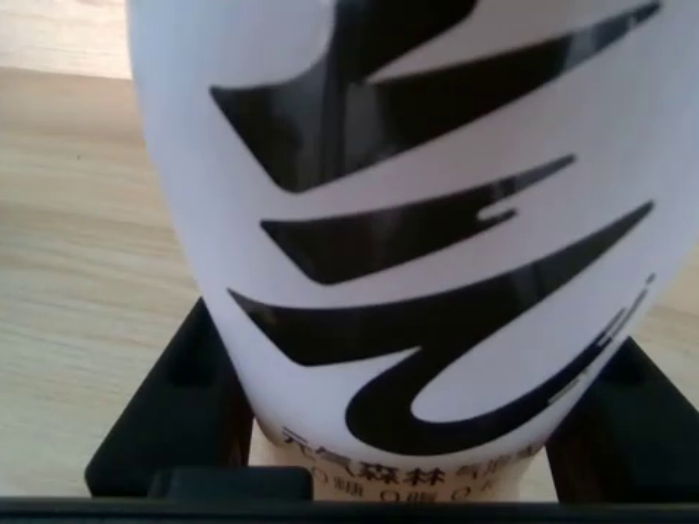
### Report the depth value at the point at [92, 152]. No need to be exact. Tell me briefly.
Its depth is about 14 inches.

### How far is the point at [169, 364] from where the picture was taken? No need to be exact. Tell me briefly.
Looks like 3 inches.

### what is distance of the point at [141, 216] to the camera
No need to be exact. Tell me briefly.
Roughly 11 inches from the viewpoint.

